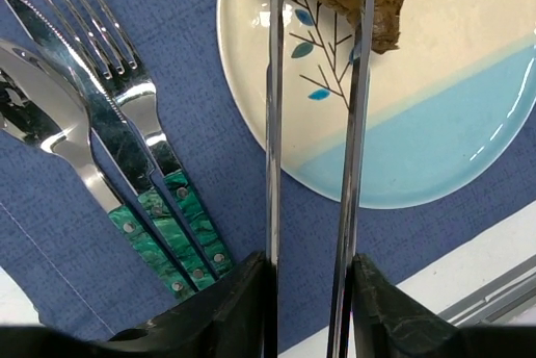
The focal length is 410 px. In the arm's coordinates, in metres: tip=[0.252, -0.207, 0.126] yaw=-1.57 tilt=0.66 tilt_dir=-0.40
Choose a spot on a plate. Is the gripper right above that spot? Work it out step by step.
Plate: at (453, 96)
Where the gripper would land: (265, 194)
Gap right in the image ≈ 0.122 m
Gap up in the image ≈ 0.058 m
Image right, in the arm's axes = (cos(yaw), sin(yaw)) = (cos(-1.57), sin(-1.57)) = (0.001, -1.000)
Image up, in the arm's axes = (-sin(yaw), cos(yaw)) = (1.000, 0.001)
Move = gap right × image right + gap up × image up = 0.122 × (0.001, -1.000) + 0.058 × (1.000, 0.001) = (0.058, -0.122) m
New position = tip + move = (0.252, -0.207) + (0.058, -0.122) = (0.310, -0.329) m
Length of the move = √(0.058² + (-0.122)²) = 0.135 m
Lined up (within 0.02 m)? 0.135 ≥ 0.02, so no
